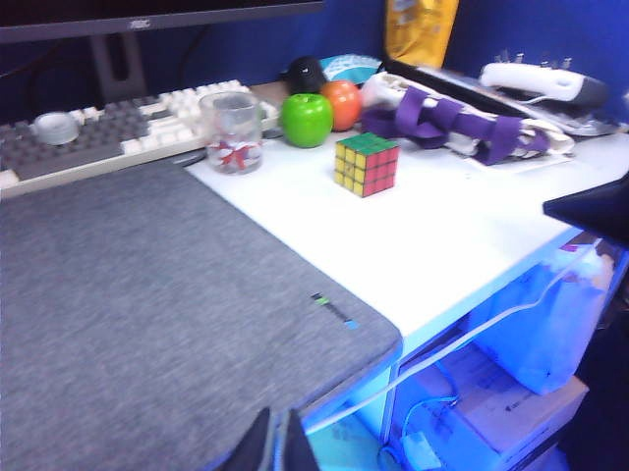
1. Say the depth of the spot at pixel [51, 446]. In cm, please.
24.9 centimetres
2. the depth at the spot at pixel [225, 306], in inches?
13.8 inches
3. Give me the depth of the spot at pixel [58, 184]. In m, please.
0.510 metres
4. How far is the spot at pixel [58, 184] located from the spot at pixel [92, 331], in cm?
25.9 centimetres
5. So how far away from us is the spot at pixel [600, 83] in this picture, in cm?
69.0 centimetres
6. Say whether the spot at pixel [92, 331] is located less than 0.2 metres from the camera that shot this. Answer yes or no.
no
